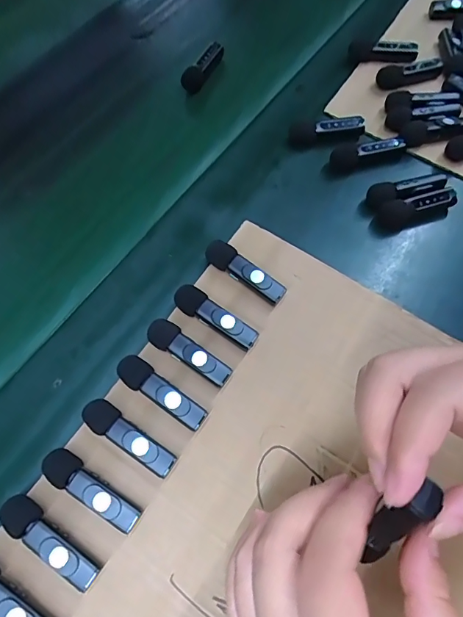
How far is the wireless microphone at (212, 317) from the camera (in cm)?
30.4
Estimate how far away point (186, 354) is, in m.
0.28
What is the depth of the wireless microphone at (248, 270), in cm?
31.9
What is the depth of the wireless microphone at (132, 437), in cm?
27.1
